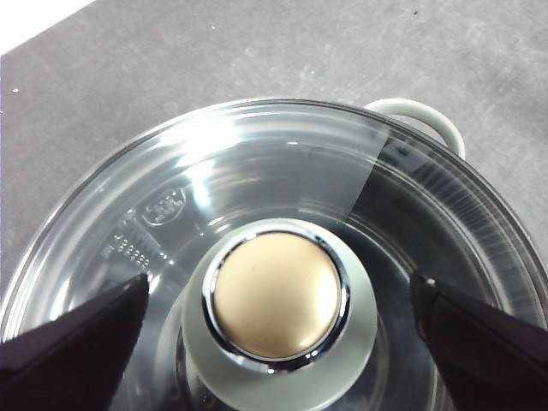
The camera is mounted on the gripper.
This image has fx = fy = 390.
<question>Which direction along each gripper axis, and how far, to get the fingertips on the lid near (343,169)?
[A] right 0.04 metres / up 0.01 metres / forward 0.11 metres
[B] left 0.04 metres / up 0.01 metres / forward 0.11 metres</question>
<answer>[A] right 0.04 metres / up 0.01 metres / forward 0.11 metres</answer>
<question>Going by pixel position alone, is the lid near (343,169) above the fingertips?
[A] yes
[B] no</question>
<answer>[A] yes</answer>
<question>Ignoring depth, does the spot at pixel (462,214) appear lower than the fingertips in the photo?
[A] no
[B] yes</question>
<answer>[A] no</answer>
